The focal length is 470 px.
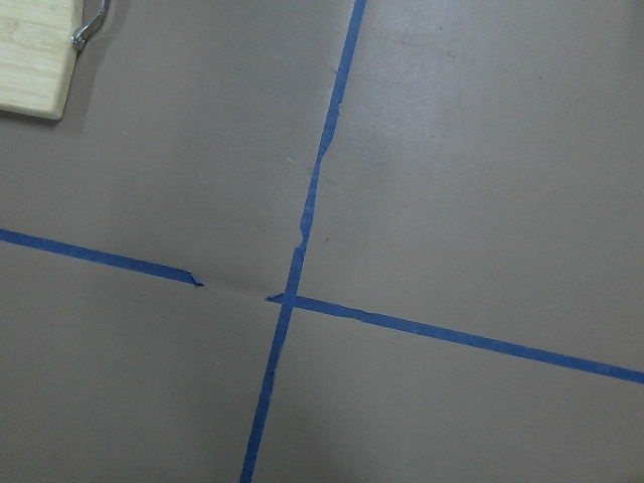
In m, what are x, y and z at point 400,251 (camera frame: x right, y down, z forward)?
(0.067, 0.010, 0.401)

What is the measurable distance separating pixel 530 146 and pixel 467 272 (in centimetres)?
12.6

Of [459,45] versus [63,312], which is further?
[459,45]

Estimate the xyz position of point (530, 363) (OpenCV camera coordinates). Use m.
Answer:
(0.178, 0.106, 0.399)

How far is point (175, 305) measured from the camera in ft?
1.28

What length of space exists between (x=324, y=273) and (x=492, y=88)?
8.78 inches

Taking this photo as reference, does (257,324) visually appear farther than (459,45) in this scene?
No

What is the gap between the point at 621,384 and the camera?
0.40 meters

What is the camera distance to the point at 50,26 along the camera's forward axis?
385 mm

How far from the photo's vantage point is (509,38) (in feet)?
1.38

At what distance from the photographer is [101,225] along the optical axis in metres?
0.39

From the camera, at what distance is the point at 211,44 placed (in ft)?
1.33

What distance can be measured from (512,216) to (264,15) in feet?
0.92

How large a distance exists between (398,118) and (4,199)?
1.123ft

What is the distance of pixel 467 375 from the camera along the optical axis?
0.40 m

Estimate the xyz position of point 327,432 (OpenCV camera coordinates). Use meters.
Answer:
(0.004, 0.160, 0.388)

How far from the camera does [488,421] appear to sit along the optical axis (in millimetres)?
394

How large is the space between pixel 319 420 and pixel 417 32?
34.8 centimetres

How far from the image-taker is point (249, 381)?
15.27 inches

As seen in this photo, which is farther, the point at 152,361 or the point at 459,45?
the point at 459,45

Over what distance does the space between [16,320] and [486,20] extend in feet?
1.58
